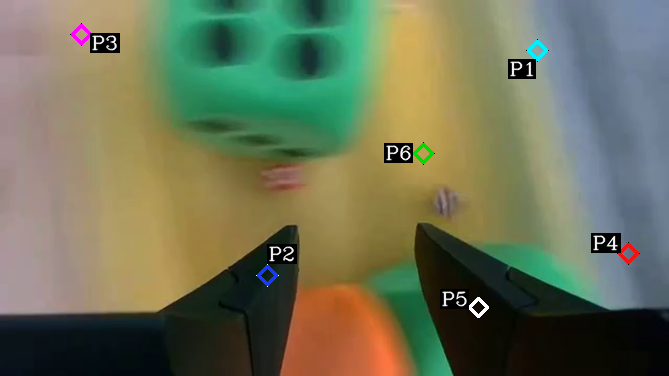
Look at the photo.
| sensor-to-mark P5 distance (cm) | 7.1 |
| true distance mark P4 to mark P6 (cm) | 15.3 |
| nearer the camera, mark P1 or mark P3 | mark P3 |
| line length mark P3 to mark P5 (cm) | 23.2 |
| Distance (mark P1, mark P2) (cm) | 24.4 |
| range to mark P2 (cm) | 7.2 |
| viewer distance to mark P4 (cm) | 22.0 |
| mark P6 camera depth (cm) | 20.7 |
